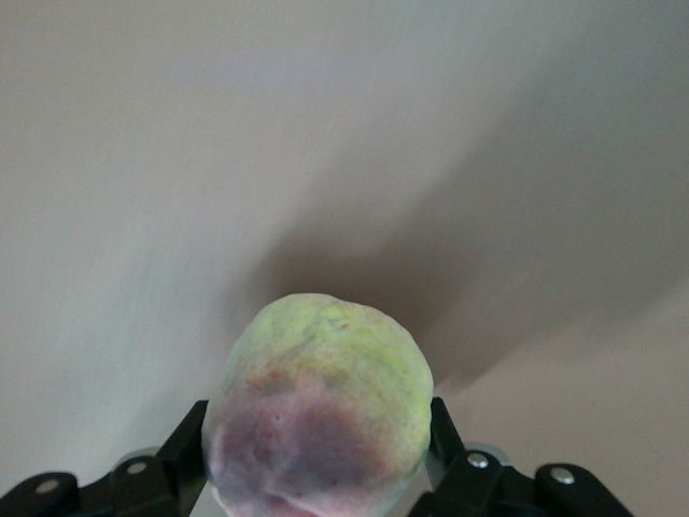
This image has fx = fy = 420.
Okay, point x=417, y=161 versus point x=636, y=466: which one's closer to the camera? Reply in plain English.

Going with point x=417, y=161.

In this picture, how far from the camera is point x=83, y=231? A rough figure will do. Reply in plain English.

Estimated at 16 cm.

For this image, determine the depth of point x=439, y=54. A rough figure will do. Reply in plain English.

That's 14 cm.

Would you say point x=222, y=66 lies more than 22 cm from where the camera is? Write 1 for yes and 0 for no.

0

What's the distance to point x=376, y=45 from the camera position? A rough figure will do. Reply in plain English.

I'd estimate 14 cm.

